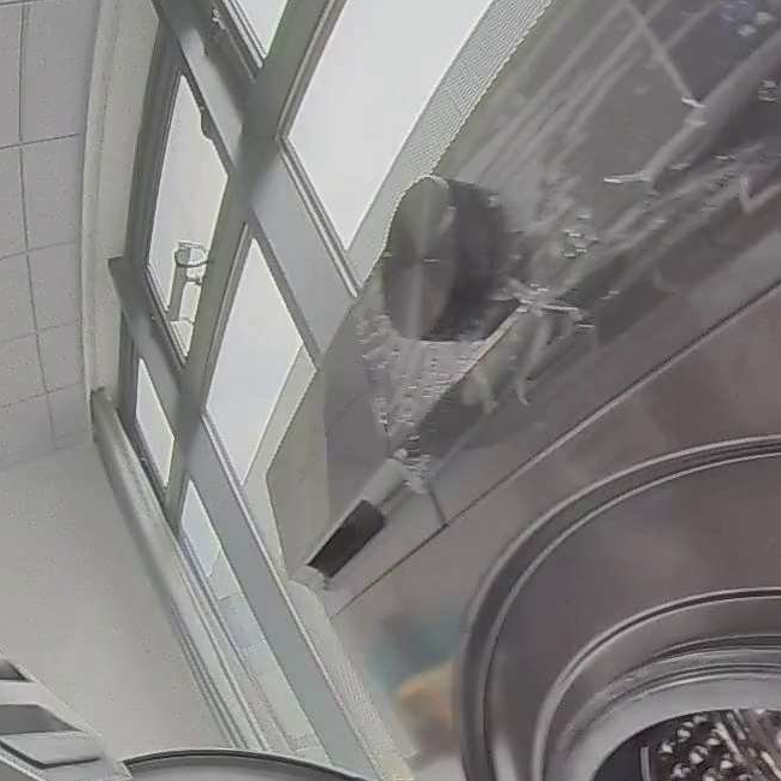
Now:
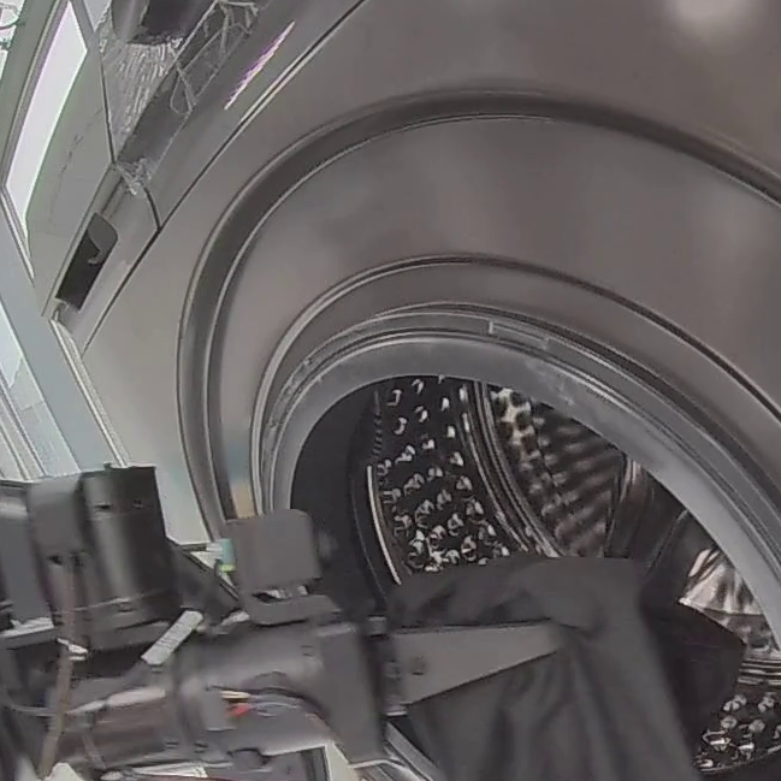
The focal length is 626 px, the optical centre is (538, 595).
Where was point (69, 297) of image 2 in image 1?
[321, 567]
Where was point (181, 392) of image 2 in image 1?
[455, 682]
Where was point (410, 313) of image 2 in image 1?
[749, 644]
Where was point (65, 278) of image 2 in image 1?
[320, 551]
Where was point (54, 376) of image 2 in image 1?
[260, 585]
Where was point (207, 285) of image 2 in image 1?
[499, 586]
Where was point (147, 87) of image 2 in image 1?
[435, 383]
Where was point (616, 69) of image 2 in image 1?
out of view
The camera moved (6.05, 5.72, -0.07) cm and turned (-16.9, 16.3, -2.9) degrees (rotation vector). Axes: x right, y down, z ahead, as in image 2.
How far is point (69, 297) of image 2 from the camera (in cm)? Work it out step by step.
Match in image 1: (321, 567)
Lens distortion: too large to triangulate
Depth by eye ≈ 32.2 cm
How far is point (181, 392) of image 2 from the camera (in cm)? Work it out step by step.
Match in image 1: (455, 682)
Lens distortion: too large to triangulate
Depth by eye ≈ 31.2 cm
